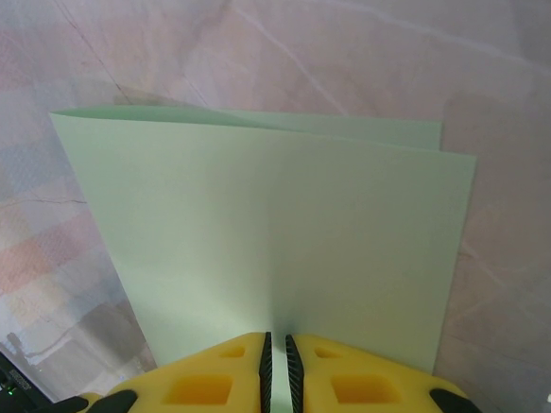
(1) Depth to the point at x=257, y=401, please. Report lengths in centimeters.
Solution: around 6.3 centimeters
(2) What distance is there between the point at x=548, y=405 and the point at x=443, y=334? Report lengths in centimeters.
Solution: around 1.8 centimeters
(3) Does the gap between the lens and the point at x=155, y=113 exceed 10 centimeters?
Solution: no
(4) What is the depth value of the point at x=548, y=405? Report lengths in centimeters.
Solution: around 5.9 centimeters
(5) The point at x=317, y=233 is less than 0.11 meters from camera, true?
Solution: yes
